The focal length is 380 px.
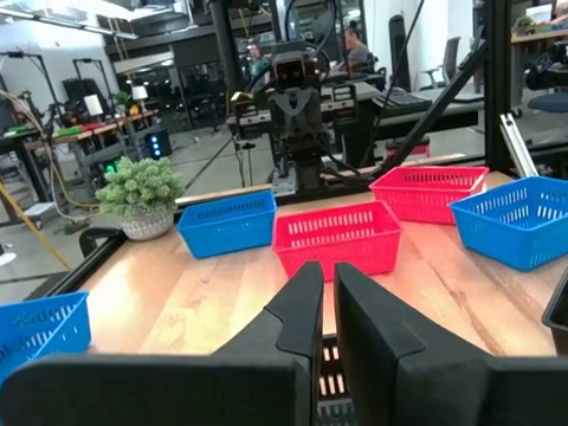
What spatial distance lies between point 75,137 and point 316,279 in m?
4.367

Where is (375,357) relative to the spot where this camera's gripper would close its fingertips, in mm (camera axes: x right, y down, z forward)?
(5, 6, -42)

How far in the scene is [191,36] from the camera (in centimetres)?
426.4

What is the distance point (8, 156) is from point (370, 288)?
15.470 ft

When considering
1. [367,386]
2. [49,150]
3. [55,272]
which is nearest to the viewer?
[367,386]

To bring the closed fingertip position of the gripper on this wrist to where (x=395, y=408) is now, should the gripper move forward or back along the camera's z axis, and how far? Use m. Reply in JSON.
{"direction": "back", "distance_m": 0.050}

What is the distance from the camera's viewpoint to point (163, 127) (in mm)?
4550

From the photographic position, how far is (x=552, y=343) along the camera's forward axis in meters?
0.302

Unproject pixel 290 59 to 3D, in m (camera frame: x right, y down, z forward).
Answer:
(0.010, -0.226, 0.566)

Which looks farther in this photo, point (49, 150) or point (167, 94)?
point (167, 94)

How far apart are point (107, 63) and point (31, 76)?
780mm

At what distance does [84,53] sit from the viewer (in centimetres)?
431.5

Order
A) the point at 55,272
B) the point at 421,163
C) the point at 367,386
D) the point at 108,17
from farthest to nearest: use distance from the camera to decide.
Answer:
1. the point at 108,17
2. the point at 55,272
3. the point at 421,163
4. the point at 367,386

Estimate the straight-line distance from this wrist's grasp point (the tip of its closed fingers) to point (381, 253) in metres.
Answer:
0.350

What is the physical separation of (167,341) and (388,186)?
1.391ft

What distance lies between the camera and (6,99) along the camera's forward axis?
12.420 feet

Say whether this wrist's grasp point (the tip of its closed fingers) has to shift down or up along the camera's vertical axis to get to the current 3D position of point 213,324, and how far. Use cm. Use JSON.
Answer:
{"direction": "down", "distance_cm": 10.3}

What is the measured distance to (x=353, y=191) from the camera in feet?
2.481

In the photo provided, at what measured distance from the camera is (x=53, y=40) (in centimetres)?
415.2

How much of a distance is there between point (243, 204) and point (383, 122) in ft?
1.987

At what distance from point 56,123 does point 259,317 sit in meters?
4.696

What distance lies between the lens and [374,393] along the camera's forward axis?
0.069 meters

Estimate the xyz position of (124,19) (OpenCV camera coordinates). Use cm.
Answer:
(-175.8, -213.9, 424.9)

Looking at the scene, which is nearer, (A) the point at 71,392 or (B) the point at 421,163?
(A) the point at 71,392

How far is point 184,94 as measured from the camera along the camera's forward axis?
4.435 meters

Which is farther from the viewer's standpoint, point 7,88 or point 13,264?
point 7,88

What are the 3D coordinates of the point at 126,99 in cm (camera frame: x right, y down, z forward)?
(-178.9, -128.0, 436.4)
